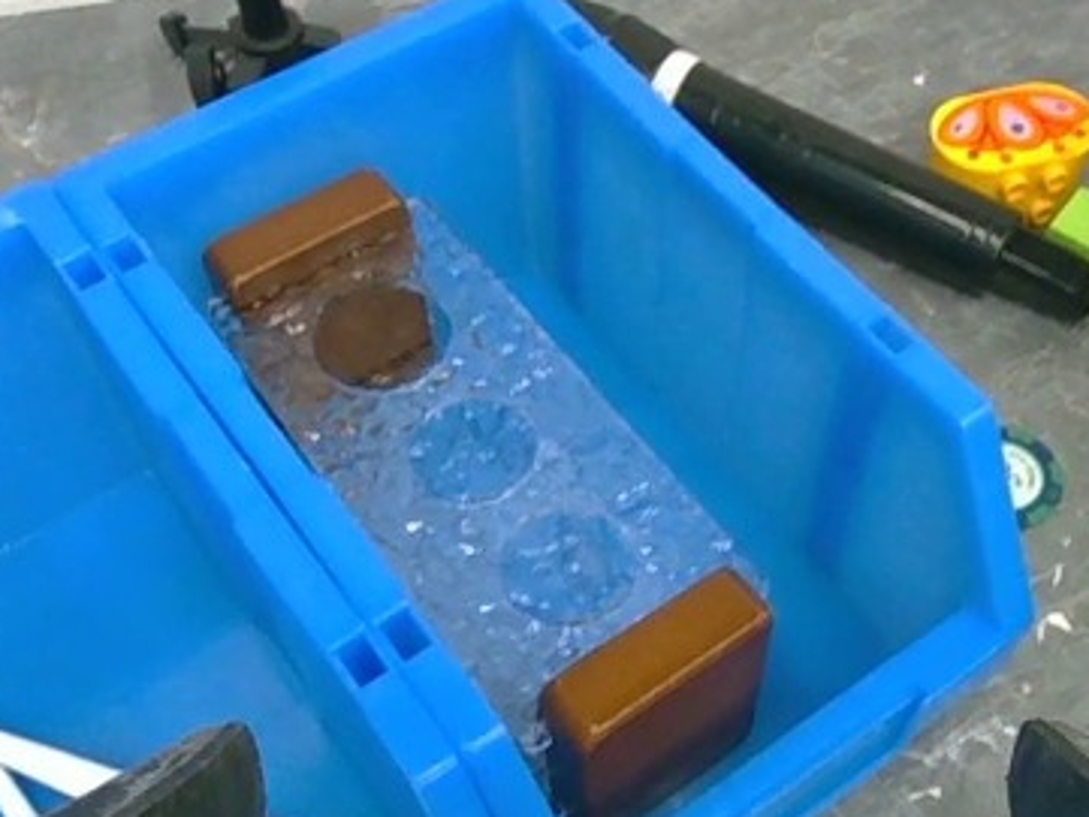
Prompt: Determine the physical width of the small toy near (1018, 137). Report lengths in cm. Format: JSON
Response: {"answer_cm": 5.4}

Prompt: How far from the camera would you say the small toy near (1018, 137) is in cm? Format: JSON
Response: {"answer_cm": 46.8}

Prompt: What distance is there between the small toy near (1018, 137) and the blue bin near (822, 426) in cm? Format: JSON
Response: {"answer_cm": 18.2}

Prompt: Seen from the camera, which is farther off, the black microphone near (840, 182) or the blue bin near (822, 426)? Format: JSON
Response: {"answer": "black microphone"}

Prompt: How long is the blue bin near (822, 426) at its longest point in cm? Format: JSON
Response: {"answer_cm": 24.6}

